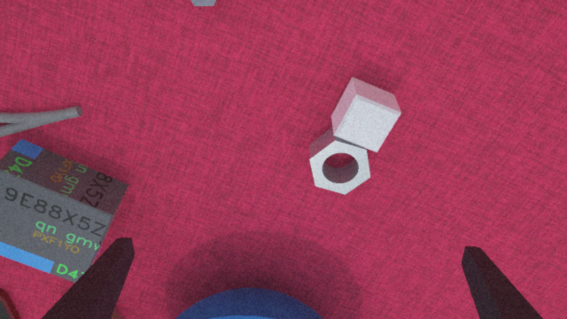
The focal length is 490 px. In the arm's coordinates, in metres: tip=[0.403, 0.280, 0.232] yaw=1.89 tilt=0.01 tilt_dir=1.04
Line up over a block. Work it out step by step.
Block: pixel (365, 114)
Where the gripper would land: (297, 34)
Offset right in the picture ≈ 0.036 m
Offset up in the picture ≈ -0.033 m
Picture right, in the arm's axes = (cos(yaw), sin(yaw)) = (cos(1.89), sin(1.89)) = (-0.314, 0.949)
Picture up, in the arm's axes = (-sin(yaw), cos(yaw)) = (-0.949, -0.314)
Move = offset right × picture right + offset up × picture up = 0.036 × (-0.314, 0.949) + (-0.033) × (-0.949, -0.314) = (0.020, 0.045) m
New position = tip + move = (0.403, 0.280) + (0.020, 0.045) = (0.423, 0.325) m
Distance to move = √(0.020² + 0.045²) = 0.049 m
Lined up before moving (within 0.02 m)? 0.049 ≥ 0.02, so no
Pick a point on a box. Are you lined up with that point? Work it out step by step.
Box: pixel (54, 210)
Where the gripper would land: (297, 34)
Offset right in the picture ≈ -0.137 m
Offset up in the picture ≈ -0.093 m
Picture right, in the arm's axes = (cos(yaw), sin(yaw)) = (cos(1.89), sin(1.89)) = (-0.314, 0.949)
Picture up, in the arm's axes = (-sin(yaw), cos(yaw)) = (-0.949, -0.314)
Move = offset right × picture right + offset up × picture up = -0.137 × (-0.314, 0.949) + (-0.093) × (-0.949, -0.314) = (0.131, -0.101) m
New position = tip + move = (0.403, 0.280) + (0.131, -0.101) = (0.534, 0.179) m
Distance to move = √(0.131² + (-0.101)²) = 0.165 m
Lined up (within 0.02 m)? 0.165 ≥ 0.02, so no
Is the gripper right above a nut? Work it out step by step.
Nut: pixel (337, 175)
Where the gripper would land: (297, 34)
Offset right in the picture ≈ 0.026 m
Offset up in the picture ≈ -0.082 m
Picture right, in the arm's axes = (cos(yaw), sin(yaw)) = (cos(1.89), sin(1.89)) = (-0.314, 0.949)
Picture up, in the arm's axes = (-sin(yaw), cos(yaw)) = (-0.949, -0.314)
Move = offset right × picture right + offset up × picture up = 0.026 × (-0.314, 0.949) + (-0.082) × (-0.949, -0.314) = (0.070, 0.050) m
New position = tip + move = (0.403, 0.280) + (0.070, 0.050) = (0.473, 0.330) m
Distance to move = √(0.070² + 0.050²) = 0.086 m
Lined up (within 0.02 m)? 0.086 ≥ 0.02, so no
